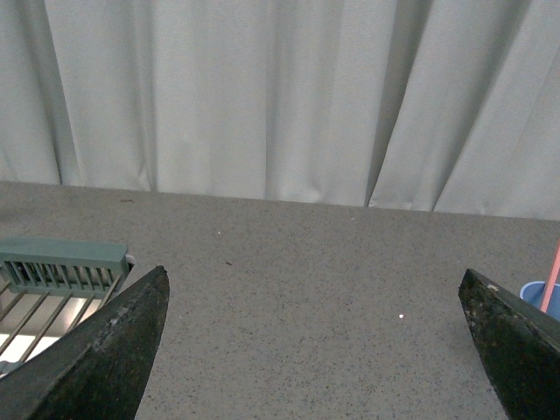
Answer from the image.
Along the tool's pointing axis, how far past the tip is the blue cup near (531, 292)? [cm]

18.4 centimeters

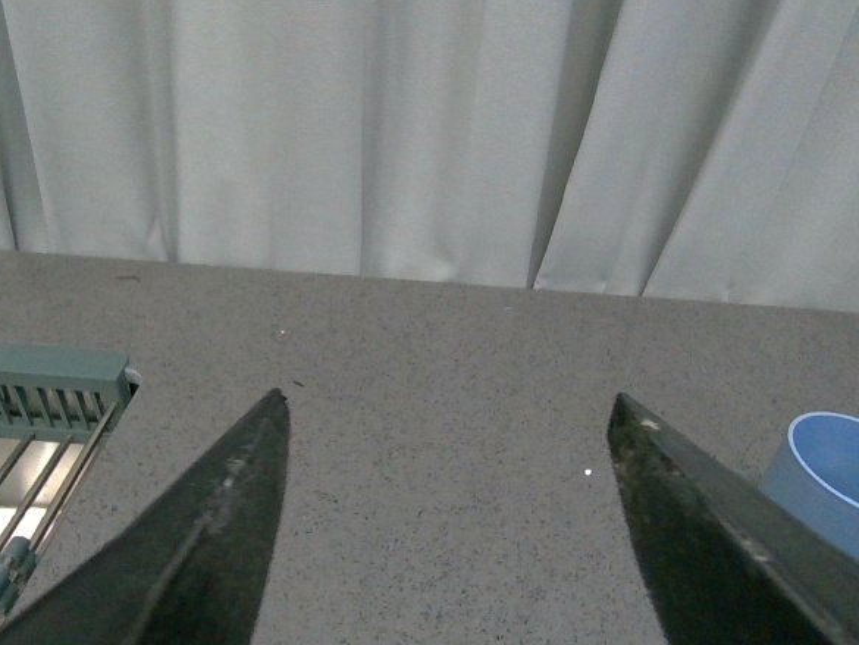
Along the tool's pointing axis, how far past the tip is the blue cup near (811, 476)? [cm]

14.5 centimeters

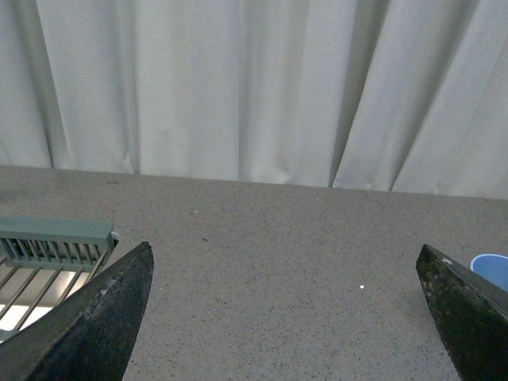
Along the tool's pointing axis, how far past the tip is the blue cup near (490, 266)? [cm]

19.1 centimeters

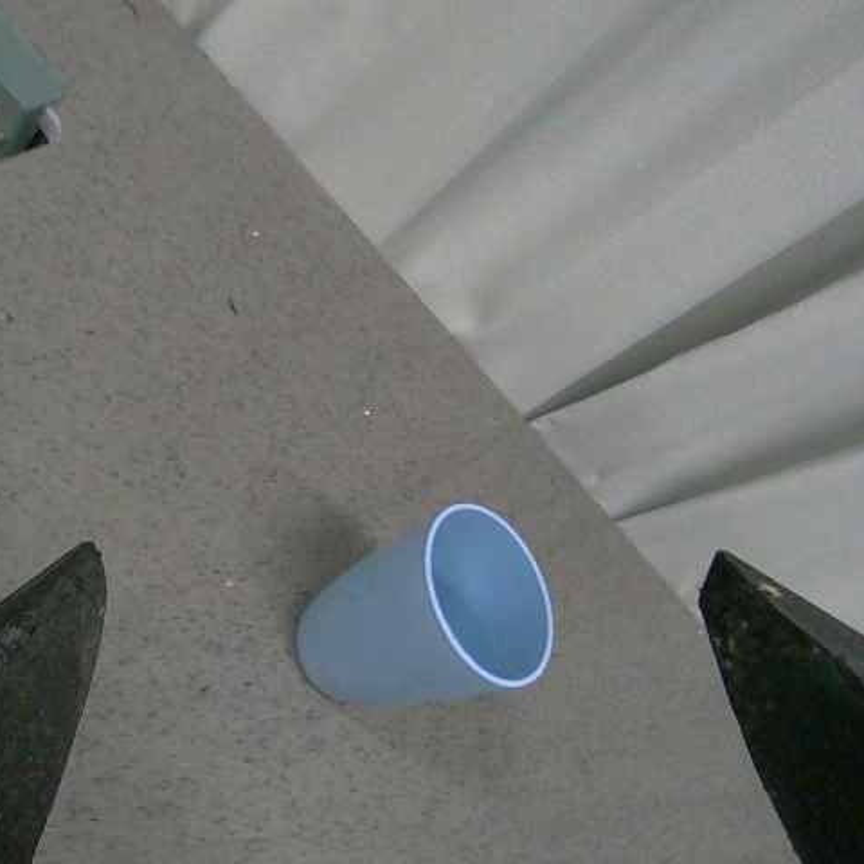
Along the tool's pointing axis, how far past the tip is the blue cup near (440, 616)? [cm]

12.4 centimeters

